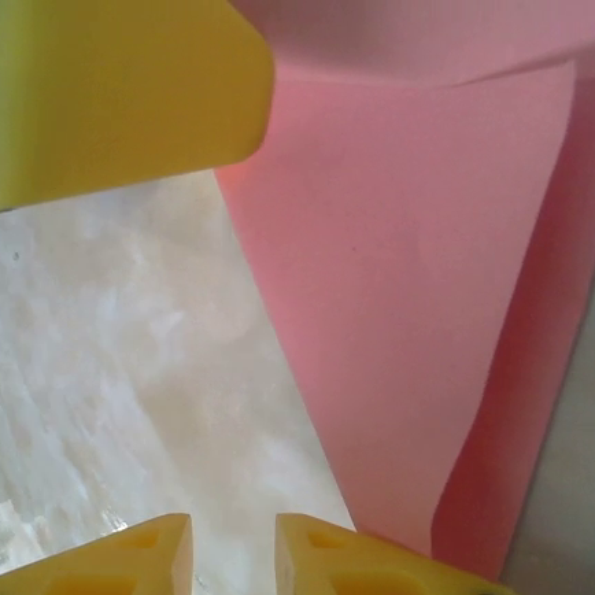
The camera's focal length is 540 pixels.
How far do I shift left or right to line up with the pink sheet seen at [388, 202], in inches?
right 1.0 inches
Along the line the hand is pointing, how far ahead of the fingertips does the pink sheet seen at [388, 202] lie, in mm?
about 19 millimeters
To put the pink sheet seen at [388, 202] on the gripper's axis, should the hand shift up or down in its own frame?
up
